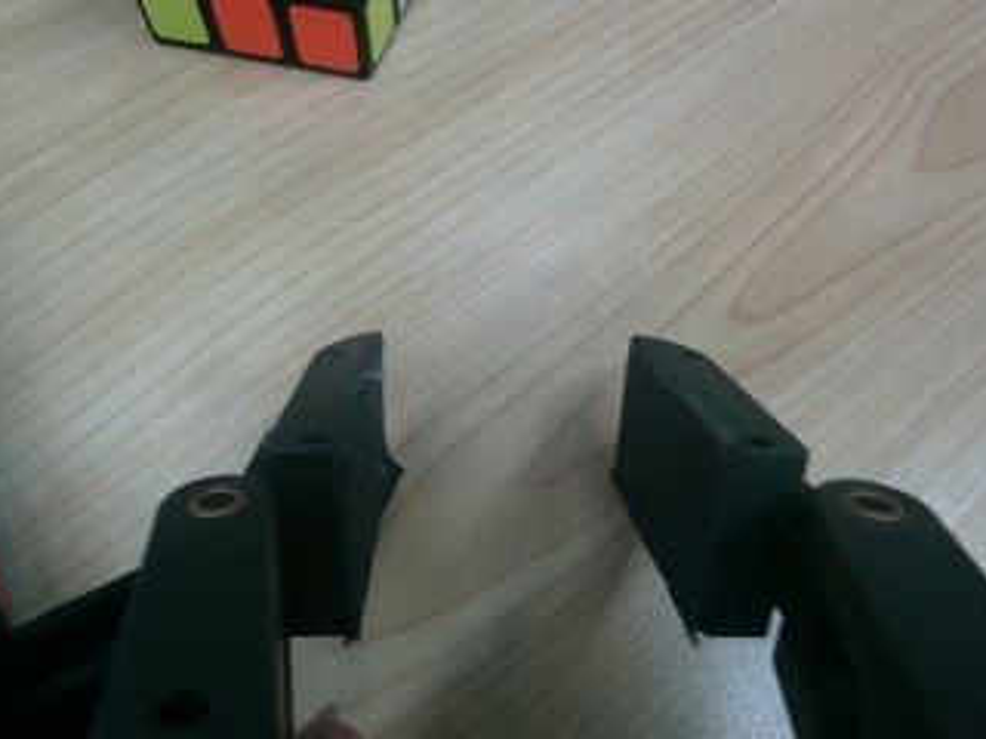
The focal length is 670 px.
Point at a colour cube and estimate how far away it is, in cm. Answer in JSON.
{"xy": [315, 35], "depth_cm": 14.5}
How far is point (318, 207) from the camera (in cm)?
13.6
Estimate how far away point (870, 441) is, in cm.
11.1
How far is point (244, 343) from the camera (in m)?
0.12
